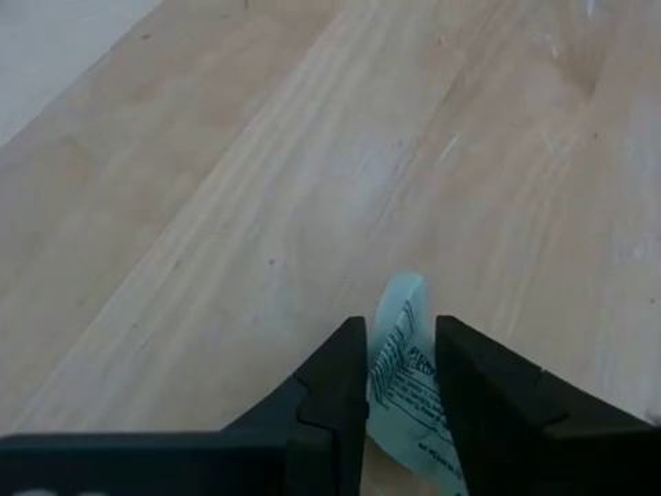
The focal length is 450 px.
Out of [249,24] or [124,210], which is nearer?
[124,210]

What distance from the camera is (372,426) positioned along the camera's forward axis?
0.095m

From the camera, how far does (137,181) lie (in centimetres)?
11.7

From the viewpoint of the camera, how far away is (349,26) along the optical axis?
5.79 inches

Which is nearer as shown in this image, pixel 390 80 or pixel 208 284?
pixel 208 284

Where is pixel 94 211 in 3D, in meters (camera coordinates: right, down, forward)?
(-0.058, -0.009, 0.113)

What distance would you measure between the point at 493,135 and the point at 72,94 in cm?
12.2

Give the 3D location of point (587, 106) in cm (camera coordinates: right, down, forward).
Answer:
(8.9, -4.9, 14.8)

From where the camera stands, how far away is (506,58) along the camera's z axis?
15.2 cm

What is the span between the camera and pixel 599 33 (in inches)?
6.43

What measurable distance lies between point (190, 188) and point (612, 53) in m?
0.159

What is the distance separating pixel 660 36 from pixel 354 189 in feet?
0.484

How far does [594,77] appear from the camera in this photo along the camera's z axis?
154 millimetres

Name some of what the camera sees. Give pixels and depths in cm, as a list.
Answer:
- wrapped packet [401,372]: 10.1 cm

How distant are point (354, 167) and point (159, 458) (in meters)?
0.101

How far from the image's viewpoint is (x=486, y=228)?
0.125 metres

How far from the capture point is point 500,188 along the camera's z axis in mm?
131
